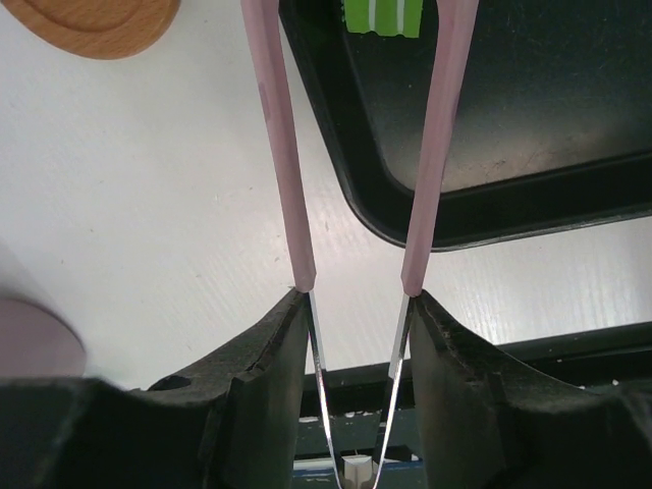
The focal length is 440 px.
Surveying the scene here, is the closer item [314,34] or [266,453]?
[266,453]

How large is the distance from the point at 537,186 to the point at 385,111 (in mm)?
75

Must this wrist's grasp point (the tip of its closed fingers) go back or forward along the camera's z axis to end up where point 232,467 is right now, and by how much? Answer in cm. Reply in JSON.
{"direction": "back", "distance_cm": 8.8}

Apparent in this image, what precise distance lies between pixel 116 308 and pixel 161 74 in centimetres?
16.0

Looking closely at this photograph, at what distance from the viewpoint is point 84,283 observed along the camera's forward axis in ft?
0.94

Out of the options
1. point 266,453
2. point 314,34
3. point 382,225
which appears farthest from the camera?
point 382,225

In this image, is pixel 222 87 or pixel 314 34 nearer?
pixel 314 34

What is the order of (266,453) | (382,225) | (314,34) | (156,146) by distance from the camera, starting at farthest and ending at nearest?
(156,146)
(382,225)
(314,34)
(266,453)

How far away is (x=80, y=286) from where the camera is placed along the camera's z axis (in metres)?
0.29

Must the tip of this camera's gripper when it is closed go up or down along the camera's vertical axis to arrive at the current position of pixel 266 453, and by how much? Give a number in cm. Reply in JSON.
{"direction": "down", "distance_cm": 2.0}

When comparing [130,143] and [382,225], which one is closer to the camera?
[382,225]

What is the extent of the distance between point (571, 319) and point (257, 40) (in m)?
0.21

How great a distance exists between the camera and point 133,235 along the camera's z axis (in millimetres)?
256

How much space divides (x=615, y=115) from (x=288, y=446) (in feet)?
0.57

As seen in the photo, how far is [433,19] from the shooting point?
0.539 ft

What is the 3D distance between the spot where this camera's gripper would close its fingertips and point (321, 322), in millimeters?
120

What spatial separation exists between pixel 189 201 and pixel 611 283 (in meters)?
0.22

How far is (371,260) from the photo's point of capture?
23.2 centimetres

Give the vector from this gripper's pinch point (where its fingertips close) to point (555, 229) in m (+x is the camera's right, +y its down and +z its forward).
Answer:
(0.084, -0.023, 0.025)

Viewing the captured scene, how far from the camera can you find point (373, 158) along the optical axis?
0.20 metres

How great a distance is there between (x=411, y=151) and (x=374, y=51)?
0.04 meters

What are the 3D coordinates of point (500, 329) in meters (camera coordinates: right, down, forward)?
(0.099, 0.048, 0.240)

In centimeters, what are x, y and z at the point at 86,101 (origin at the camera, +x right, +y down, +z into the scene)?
(-11.2, -6.8, 21.6)

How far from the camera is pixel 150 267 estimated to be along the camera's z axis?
0.27 meters

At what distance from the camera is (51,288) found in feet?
0.97

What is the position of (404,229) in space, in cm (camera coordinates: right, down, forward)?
(3.6, -0.7, 19.6)

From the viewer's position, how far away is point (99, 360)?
0.33m
